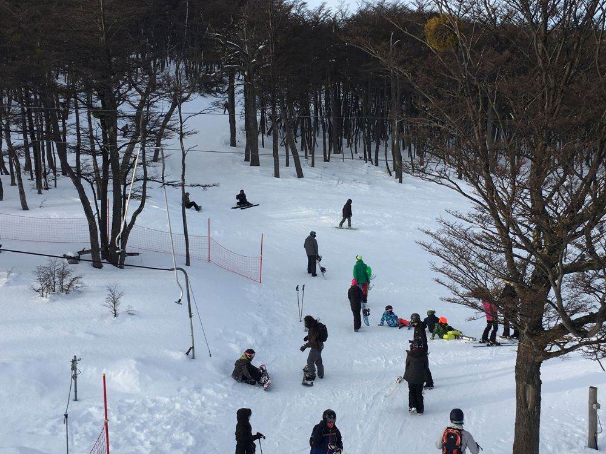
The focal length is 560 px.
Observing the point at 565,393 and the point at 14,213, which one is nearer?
the point at 565,393

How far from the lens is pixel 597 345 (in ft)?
22.3

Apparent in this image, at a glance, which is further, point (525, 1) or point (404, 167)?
point (404, 167)

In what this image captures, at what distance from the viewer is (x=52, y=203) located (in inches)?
992

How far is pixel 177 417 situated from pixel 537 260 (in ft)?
20.6

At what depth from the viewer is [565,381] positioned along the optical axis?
11.6 metres

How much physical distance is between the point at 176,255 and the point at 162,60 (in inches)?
656

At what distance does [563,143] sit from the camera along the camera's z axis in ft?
22.9

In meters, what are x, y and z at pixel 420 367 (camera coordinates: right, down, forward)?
(2.06, 2.46, 9.82)

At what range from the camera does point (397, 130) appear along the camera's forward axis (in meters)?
40.5

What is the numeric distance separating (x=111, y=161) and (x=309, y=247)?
266 inches

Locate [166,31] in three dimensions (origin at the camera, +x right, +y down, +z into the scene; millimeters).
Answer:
(-15003, -21490, 62655)

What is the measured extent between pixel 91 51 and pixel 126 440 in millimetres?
11217

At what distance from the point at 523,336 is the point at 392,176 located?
103 feet

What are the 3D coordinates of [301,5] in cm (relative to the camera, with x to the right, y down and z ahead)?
(-9, -1522, 3878)

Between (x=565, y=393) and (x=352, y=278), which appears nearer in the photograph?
(x=565, y=393)

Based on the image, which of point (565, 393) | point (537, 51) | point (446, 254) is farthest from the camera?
point (565, 393)

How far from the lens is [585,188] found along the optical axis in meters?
6.08

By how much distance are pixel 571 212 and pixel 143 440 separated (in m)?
6.90

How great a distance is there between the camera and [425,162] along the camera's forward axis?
9.00 m

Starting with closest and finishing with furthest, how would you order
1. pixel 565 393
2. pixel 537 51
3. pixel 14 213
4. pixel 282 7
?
pixel 537 51 < pixel 565 393 < pixel 14 213 < pixel 282 7

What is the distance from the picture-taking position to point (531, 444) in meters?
7.85

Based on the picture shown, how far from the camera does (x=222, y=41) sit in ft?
114
